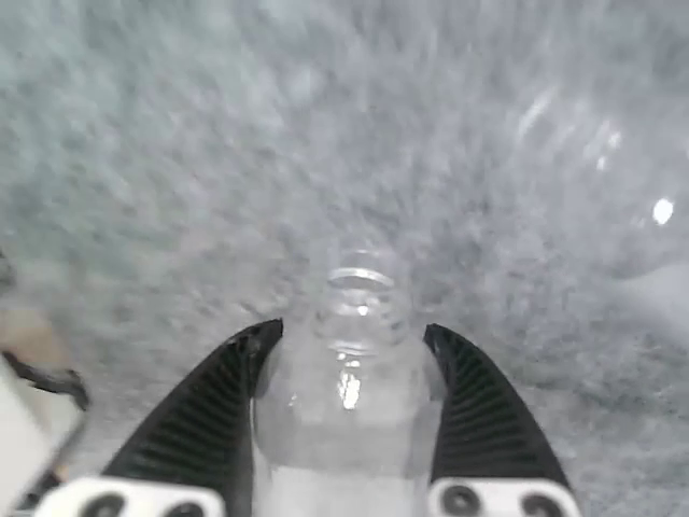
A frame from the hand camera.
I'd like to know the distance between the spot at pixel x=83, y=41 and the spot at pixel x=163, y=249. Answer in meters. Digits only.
0.053

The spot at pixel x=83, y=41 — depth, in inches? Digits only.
4.3

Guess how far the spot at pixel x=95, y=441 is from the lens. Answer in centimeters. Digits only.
17.6

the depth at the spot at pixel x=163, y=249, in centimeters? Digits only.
13.4

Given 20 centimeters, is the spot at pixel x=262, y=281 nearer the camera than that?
yep

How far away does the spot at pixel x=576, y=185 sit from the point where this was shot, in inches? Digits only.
4.5

